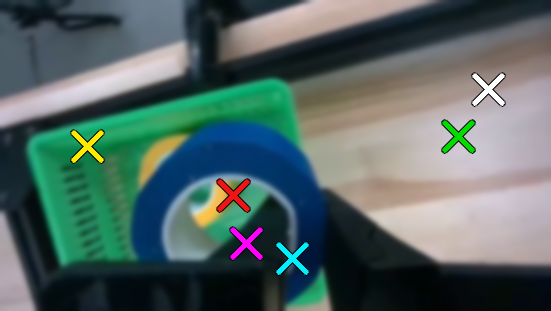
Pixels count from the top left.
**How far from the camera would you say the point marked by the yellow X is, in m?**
around 0.180 m

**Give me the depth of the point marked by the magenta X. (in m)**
around 0.065 m

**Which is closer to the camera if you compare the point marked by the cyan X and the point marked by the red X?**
the point marked by the cyan X

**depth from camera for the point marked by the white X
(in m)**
around 0.167 m

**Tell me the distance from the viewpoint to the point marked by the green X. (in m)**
around 0.173 m

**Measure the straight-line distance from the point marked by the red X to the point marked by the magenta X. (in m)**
around 0.109 m

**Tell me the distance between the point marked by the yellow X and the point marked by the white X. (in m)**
around 0.247 m

